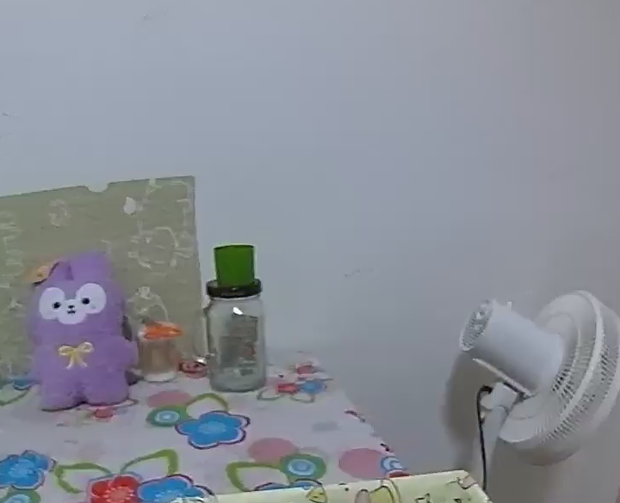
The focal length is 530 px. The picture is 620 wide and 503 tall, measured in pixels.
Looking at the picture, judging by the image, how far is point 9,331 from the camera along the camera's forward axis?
2.311ft

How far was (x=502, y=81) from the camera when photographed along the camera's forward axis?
901 mm

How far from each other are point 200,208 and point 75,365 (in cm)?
29.6

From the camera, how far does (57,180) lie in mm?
705

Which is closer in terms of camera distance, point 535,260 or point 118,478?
point 118,478

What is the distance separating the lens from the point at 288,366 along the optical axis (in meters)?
0.771

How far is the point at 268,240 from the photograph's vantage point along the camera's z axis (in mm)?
811

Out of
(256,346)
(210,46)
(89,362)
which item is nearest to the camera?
(89,362)

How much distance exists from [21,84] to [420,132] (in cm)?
61.8

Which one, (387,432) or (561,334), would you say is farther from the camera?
(387,432)

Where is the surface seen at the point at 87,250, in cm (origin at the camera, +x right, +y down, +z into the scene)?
(-32.1, -0.9, 73.1)

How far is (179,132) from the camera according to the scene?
0.752 meters

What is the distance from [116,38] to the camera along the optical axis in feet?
2.315

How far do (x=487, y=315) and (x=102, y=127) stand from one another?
625mm

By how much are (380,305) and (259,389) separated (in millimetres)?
288

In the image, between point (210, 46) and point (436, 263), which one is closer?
point (210, 46)

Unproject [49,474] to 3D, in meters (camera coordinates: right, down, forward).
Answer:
(-0.260, 0.220, 0.453)

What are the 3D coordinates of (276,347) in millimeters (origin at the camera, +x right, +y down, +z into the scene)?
(-53, 153, 836)

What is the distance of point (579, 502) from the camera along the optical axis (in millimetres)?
1143

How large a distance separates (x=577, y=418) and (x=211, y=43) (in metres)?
0.746

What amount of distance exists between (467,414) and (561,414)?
0.964ft

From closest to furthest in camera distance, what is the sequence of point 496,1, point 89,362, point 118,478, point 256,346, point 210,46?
point 118,478 < point 89,362 < point 256,346 < point 210,46 < point 496,1

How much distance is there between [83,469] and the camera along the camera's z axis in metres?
0.465
